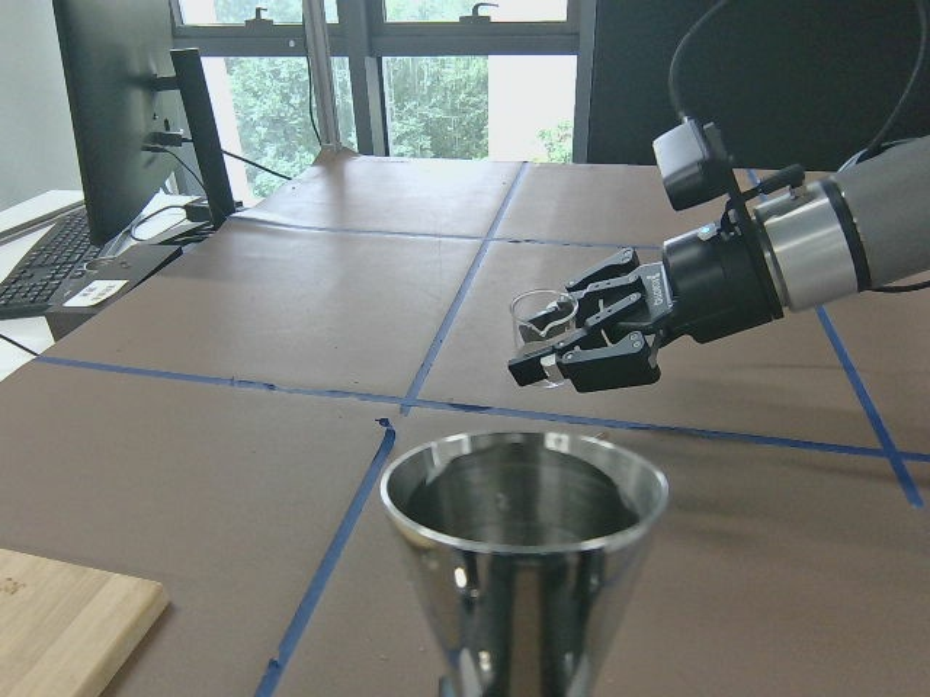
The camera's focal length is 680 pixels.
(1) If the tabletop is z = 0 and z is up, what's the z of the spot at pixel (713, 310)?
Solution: 146 millimetres
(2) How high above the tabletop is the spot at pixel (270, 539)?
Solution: 0 millimetres
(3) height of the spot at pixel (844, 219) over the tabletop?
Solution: 212 millimetres
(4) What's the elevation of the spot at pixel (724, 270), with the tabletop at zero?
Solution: 174 millimetres
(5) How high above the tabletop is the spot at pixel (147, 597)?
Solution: 18 millimetres
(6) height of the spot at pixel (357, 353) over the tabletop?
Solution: 0 millimetres
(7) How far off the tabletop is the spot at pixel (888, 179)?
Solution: 233 millimetres
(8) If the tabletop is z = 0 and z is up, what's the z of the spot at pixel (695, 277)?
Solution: 167 millimetres
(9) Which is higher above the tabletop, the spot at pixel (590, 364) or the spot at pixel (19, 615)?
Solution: the spot at pixel (590, 364)
